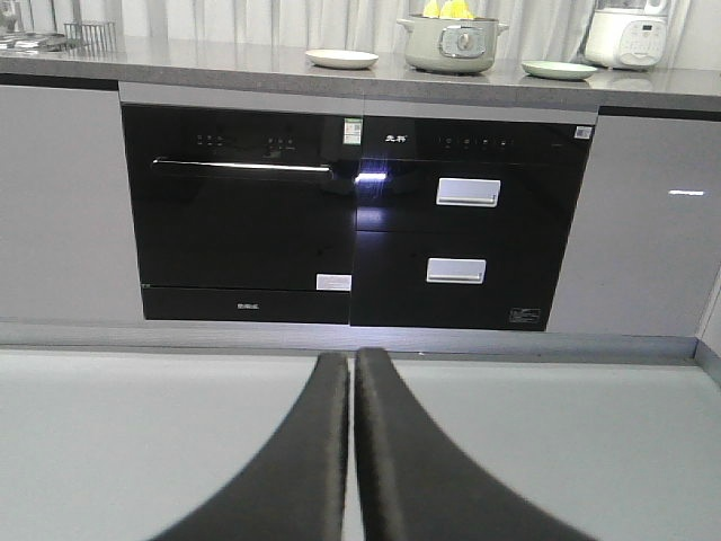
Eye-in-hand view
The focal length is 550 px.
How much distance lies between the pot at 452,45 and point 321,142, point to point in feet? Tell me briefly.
The Euclidean distance from the pot at 452,45 to point 321,142 measures 1.3 ft.
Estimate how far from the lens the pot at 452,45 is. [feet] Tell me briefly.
Relative to the camera, the pot at 452,45 sits at a depth of 4.6 ft.
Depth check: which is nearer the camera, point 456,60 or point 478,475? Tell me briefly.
The nearer to the camera, of point 456,60 and point 478,475, is point 478,475.
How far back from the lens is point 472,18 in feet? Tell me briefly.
In camera coordinates, point 472,18 has a depth of 5.0 ft.
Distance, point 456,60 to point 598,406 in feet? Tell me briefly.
The Euclidean distance from point 456,60 to point 598,406 measures 3.3 ft.
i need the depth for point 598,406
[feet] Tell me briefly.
Relative to the camera, point 598,406 sits at a depth of 5.0 ft.
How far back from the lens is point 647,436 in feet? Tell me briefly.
In camera coordinates, point 647,436 has a depth of 4.7 ft.
